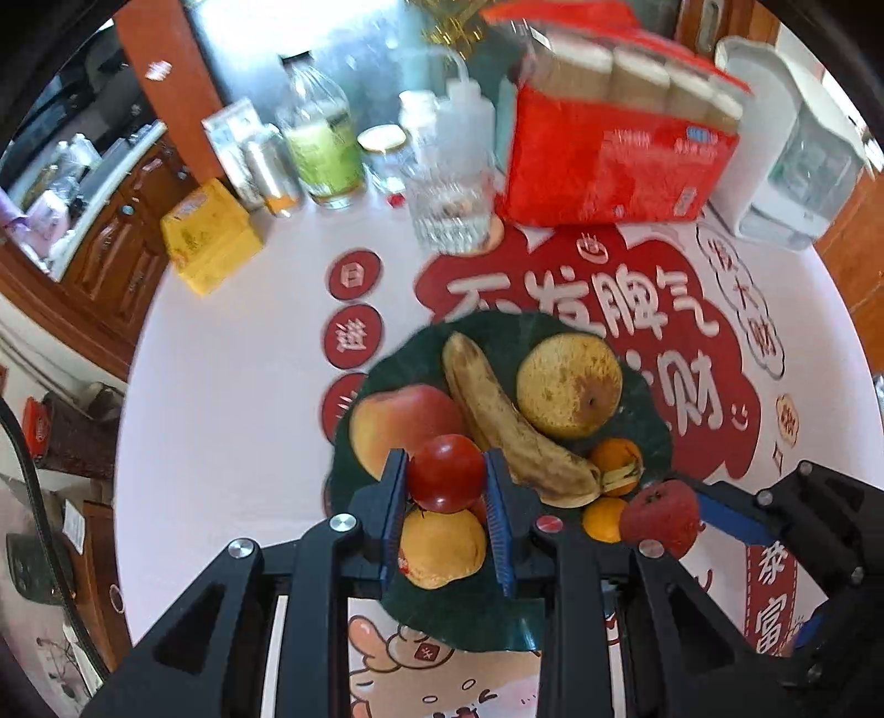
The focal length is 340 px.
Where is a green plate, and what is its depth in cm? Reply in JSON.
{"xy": [468, 614], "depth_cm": 17.9}
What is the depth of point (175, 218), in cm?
32.1
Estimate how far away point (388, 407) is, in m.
0.186
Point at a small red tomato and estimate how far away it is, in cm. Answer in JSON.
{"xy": [446, 472], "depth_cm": 10.6}
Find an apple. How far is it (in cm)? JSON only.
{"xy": [664, 512], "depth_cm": 9.0}
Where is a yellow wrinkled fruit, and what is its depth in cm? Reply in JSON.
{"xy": [440, 547], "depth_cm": 16.5}
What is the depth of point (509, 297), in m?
0.286
